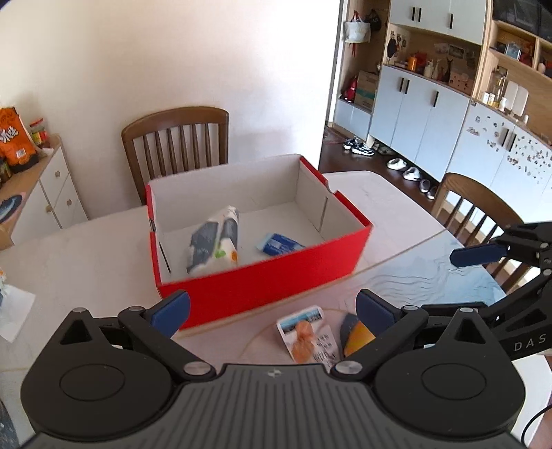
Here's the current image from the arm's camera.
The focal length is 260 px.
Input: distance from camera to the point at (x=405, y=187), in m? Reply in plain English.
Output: Its depth is about 2.14 meters.
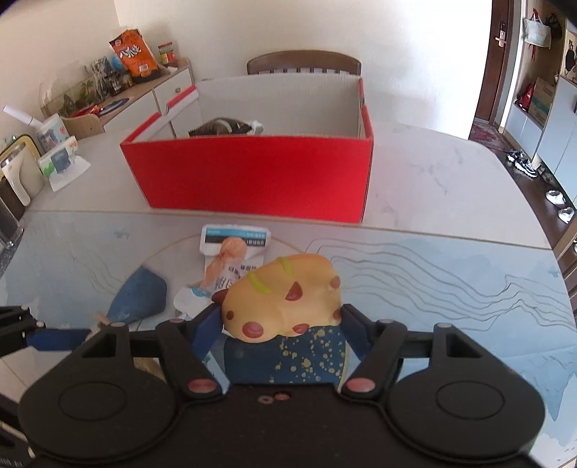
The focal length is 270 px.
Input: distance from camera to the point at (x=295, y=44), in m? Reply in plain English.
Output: Its depth is about 0.85 meters.
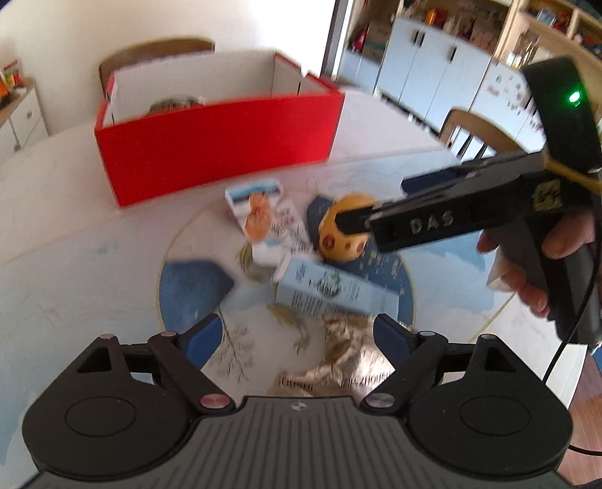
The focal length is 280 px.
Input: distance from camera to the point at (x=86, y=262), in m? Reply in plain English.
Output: Its depth is about 0.23 meters.
